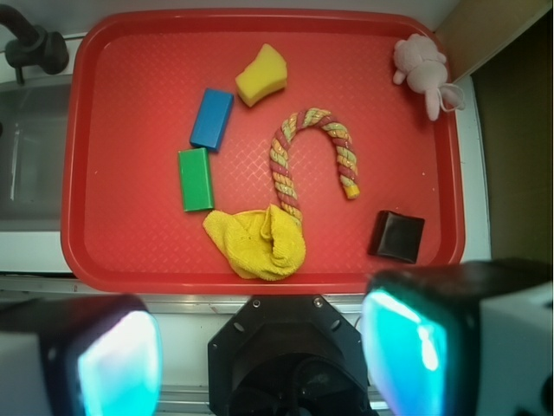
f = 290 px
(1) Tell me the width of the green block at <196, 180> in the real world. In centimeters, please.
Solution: 3.0cm
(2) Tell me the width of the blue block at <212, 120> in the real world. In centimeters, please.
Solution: 2.9cm
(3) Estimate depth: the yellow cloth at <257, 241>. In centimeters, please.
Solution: 26.9cm
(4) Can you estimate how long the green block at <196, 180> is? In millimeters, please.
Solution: 59mm
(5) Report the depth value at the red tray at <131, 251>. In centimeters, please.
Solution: 27.8cm
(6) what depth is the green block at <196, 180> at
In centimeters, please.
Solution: 27.2cm
